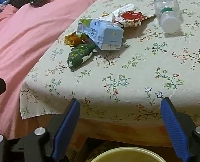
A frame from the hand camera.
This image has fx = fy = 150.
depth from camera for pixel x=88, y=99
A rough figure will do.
10 in
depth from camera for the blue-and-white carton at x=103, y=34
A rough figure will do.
10 in
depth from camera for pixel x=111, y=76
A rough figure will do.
10 in
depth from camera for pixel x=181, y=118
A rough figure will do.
3 in
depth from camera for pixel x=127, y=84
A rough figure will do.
9 in
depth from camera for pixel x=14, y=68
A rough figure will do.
14 in
